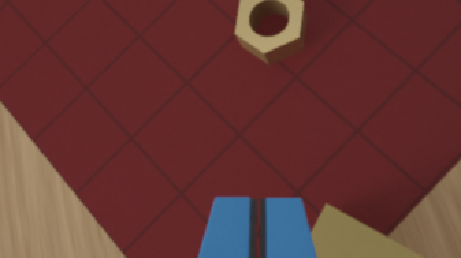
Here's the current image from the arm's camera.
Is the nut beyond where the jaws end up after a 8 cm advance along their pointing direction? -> Yes.
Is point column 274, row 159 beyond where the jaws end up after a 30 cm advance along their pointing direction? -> No.
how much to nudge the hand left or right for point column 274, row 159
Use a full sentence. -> Relative to the jaws, the side-to-side position of point column 274, row 159 is 0.8 cm to the right.
